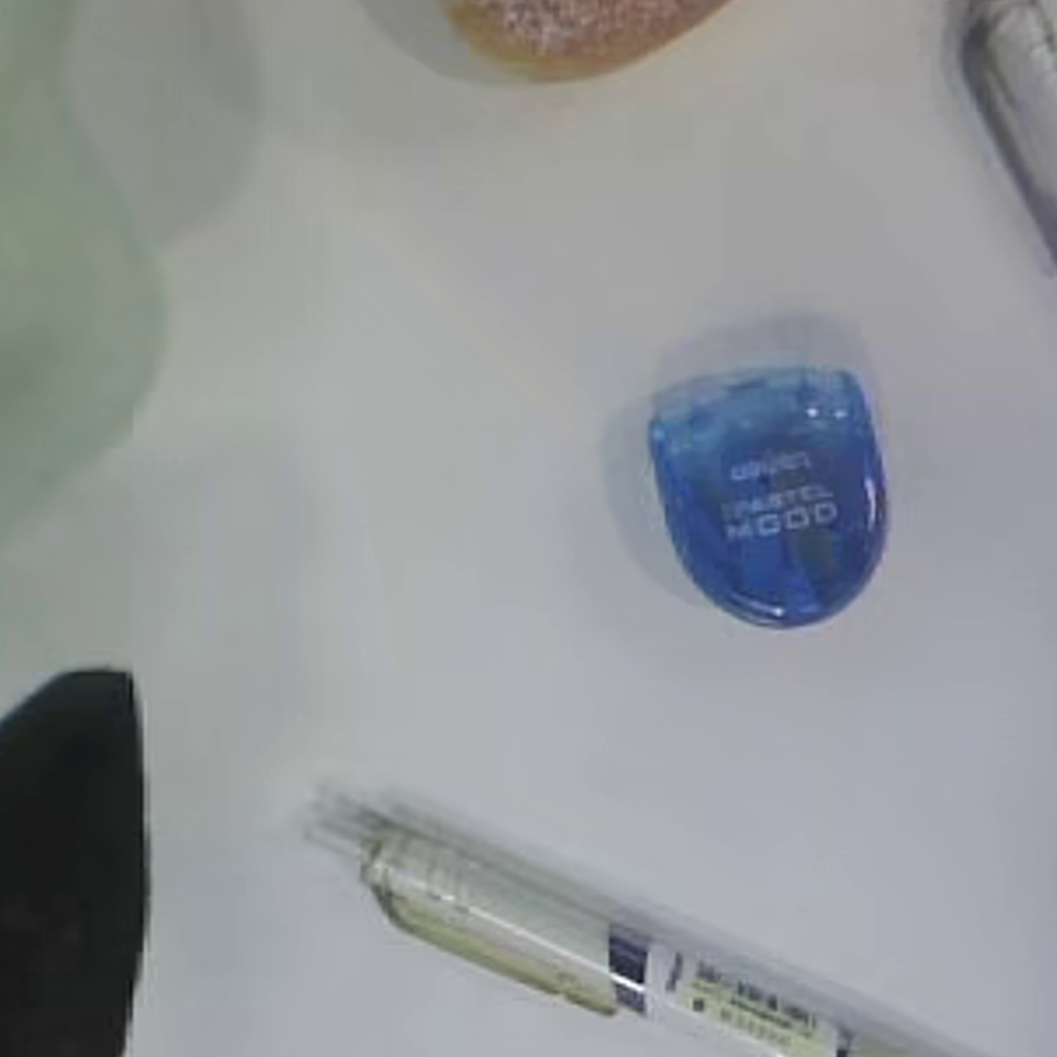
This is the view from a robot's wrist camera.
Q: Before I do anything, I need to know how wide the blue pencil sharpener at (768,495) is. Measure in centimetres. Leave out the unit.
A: 3.6
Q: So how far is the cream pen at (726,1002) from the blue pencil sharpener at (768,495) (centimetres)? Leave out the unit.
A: 8.4
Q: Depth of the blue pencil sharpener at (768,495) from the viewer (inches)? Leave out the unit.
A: 10.8
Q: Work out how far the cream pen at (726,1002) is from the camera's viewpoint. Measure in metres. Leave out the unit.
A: 0.282
